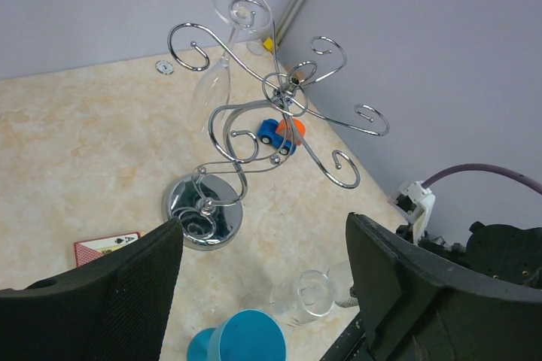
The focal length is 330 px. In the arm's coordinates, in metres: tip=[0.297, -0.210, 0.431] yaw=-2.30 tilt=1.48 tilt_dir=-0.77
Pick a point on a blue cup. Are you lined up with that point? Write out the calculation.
Blue cup: pixel (246, 338)
Where the gripper would land if lowered straight down: (148, 345)
Offset right in the image ≈ 0.103 m
Offset up in the image ≈ -0.002 m
Image right, in the arm's axes = (cos(yaw), sin(yaw)) = (cos(-2.30), sin(-2.30)) = (-0.666, -0.746)
Image up, in the arm's axes = (-sin(yaw), cos(yaw)) = (0.746, -0.666)
Move = offset right * image right + offset up * image up = 0.103 * (-0.666, -0.746) + (-0.002) * (0.746, -0.666) = (-0.070, -0.076) m
Goal = tip + move = (0.297, -0.210) + (-0.070, -0.076) = (0.227, -0.286) m
Distance to move = sqrt((-0.070)^2 + (-0.076)^2) = 0.103 m
Lined up (within 0.02 m)? 0.103 >= 0.02, so no
